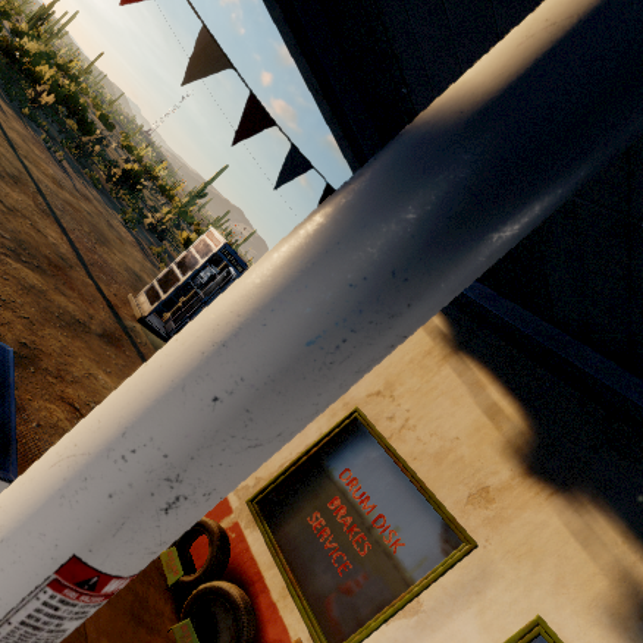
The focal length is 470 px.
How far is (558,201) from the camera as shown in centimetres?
81

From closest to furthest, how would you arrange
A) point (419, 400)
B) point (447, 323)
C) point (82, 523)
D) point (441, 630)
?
point (82, 523), point (441, 630), point (419, 400), point (447, 323)

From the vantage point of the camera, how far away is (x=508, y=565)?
3.64m

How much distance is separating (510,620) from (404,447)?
61.1 inches

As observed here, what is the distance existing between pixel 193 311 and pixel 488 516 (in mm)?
8595

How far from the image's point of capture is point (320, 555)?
4.32m

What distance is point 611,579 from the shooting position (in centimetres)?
336

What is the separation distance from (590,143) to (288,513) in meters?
4.59

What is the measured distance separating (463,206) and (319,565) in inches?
170

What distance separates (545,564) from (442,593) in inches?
30.9

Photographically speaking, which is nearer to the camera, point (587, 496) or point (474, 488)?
point (587, 496)

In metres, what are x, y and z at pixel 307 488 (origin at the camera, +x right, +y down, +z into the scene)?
(-0.16, 1.73, 4.78)

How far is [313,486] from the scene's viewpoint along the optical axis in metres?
4.76

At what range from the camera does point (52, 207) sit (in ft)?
36.4

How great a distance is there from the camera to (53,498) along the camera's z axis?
69 centimetres

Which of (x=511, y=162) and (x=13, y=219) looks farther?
(x=13, y=219)

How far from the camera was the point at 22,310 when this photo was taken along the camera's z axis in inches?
233

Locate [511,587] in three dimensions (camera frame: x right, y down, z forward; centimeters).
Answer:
(138, 197, 355)

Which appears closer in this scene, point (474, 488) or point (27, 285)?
point (474, 488)

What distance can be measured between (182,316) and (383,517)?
8.14 meters

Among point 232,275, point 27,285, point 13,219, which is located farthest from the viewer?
point 232,275

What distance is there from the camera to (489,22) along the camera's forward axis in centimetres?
249

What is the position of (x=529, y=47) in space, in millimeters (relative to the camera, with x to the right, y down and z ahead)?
(307, -410, 769)
